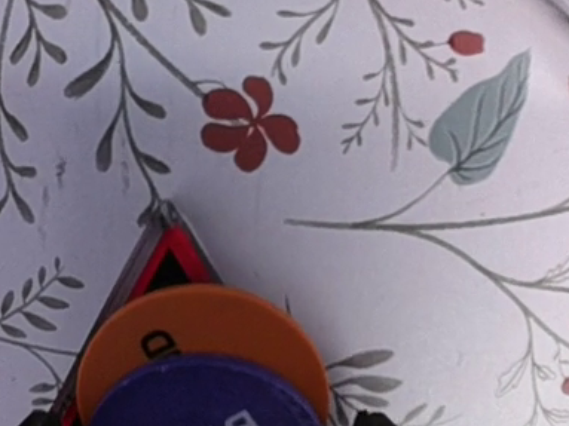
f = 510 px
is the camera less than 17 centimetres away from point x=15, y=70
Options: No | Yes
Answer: Yes
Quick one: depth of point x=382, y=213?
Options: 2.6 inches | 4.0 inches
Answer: 4.0 inches
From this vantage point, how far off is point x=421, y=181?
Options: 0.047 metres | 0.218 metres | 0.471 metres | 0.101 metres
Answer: 0.101 metres
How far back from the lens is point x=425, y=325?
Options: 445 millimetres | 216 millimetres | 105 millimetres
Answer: 105 millimetres
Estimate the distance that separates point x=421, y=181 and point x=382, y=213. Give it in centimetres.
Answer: 1.0 centimetres
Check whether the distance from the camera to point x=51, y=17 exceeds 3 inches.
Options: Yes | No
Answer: Yes
